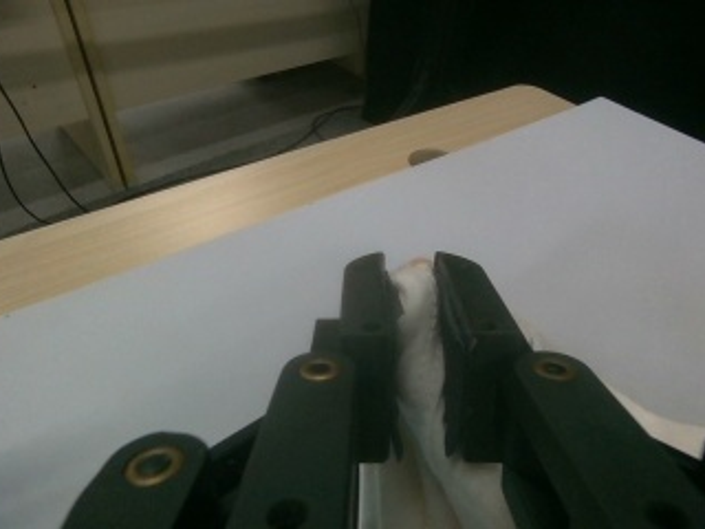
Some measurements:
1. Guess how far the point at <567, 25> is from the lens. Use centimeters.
105.2 centimeters
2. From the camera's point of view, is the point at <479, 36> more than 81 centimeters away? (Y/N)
Y
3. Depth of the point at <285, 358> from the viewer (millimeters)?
260 millimeters
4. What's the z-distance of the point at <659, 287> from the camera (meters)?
0.320 meters
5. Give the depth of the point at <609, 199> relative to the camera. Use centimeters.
39.3 centimeters
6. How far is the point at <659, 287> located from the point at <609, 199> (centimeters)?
10.2 centimeters
